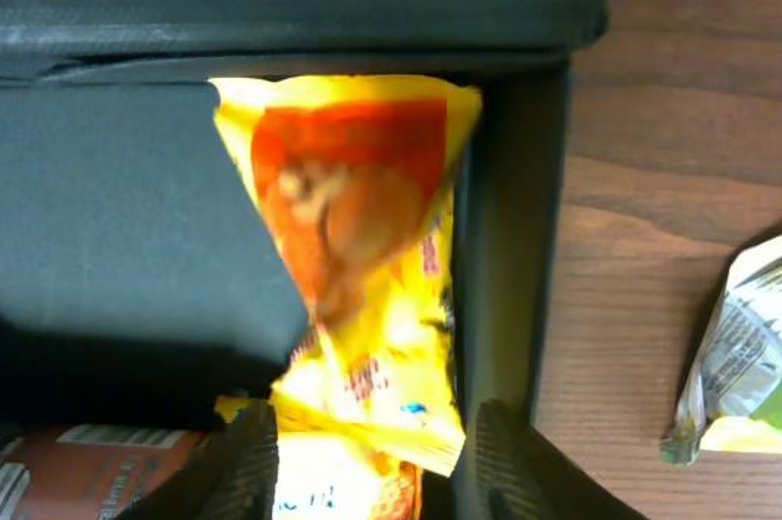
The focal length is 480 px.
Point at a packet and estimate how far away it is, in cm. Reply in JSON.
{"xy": [763, 398], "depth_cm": 14.1}
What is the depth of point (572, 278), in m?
0.161
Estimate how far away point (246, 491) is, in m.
0.079
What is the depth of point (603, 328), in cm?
16.6
